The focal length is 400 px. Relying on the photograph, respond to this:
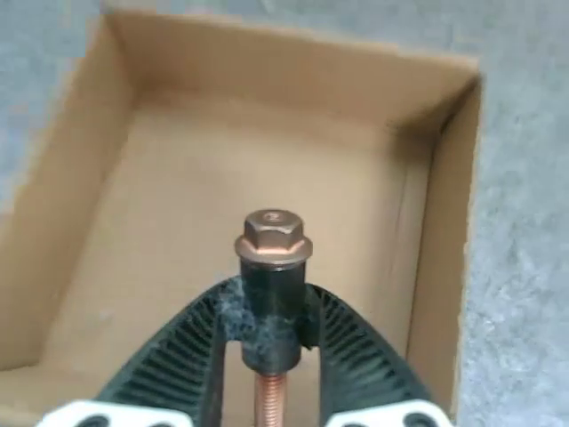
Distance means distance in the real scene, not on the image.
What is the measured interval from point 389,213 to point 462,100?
58 mm

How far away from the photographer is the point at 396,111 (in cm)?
19.0

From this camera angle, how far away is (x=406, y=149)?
0.655ft

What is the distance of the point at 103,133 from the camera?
0.176 m

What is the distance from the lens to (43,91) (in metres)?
0.216

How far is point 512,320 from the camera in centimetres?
17.6

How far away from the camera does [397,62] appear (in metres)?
0.160

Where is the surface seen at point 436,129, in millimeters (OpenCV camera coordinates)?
(68, -41, 195)

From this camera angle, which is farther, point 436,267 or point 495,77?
point 495,77

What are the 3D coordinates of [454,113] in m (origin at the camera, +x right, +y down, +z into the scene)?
(0.072, -0.045, 0.180)

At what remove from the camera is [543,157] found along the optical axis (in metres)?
0.199

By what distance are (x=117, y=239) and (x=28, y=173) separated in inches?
2.17

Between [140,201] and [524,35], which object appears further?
[524,35]

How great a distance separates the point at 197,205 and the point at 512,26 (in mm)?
198

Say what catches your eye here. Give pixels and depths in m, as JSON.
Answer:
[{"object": "held sleeve", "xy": [271, 329], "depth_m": 0.105}]

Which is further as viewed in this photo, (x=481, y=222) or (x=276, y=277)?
(x=481, y=222)

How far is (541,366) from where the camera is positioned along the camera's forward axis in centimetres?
17.0

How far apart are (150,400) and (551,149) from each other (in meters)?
0.209
